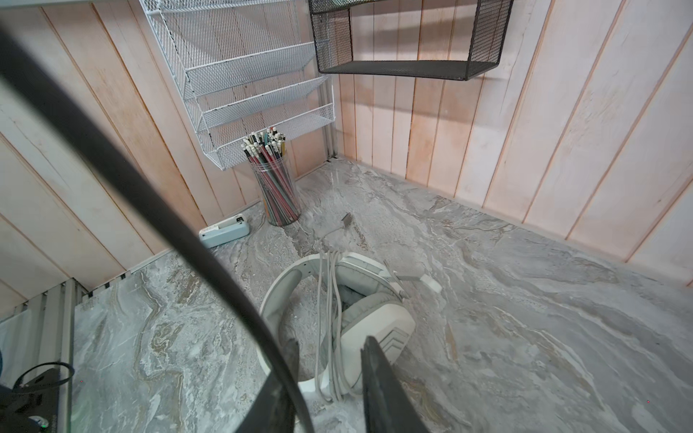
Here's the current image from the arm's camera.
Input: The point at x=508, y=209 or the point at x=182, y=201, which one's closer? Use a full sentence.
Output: From the camera's viewpoint, the closer of the point at x=182, y=201 and the point at x=508, y=209 is the point at x=508, y=209.
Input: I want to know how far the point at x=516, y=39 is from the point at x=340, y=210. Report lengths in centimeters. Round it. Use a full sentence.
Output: The Euclidean distance from the point at x=516, y=39 to the point at x=340, y=210 measures 42cm.
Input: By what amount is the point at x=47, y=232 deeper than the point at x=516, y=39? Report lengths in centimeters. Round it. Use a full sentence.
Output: The point at x=47, y=232 is farther from the camera than the point at x=516, y=39 by 8cm.
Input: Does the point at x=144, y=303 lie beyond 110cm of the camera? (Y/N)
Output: N
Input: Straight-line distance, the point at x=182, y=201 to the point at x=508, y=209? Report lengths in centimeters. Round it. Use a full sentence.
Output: The distance of the point at x=182, y=201 from the point at x=508, y=209 is about 75cm.
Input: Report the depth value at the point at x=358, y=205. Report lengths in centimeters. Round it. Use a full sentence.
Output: The point at x=358, y=205 is at a depth of 58cm.
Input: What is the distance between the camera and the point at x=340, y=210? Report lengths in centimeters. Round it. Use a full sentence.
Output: The camera sees the point at x=340, y=210 at a depth of 58cm.
